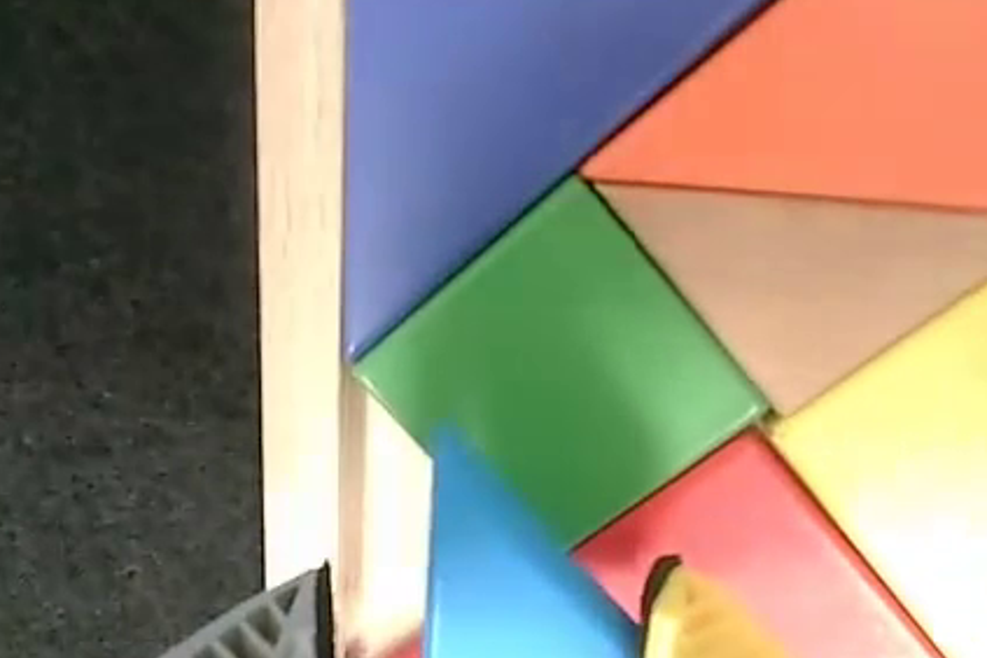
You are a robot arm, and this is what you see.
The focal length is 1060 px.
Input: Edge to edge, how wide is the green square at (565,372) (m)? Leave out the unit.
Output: 0.030
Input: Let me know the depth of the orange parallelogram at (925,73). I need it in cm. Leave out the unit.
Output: 11.2
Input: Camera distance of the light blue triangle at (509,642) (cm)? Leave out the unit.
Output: 12.3
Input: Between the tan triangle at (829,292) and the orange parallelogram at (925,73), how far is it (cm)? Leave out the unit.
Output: 2.5
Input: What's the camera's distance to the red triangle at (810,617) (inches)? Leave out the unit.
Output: 5.4
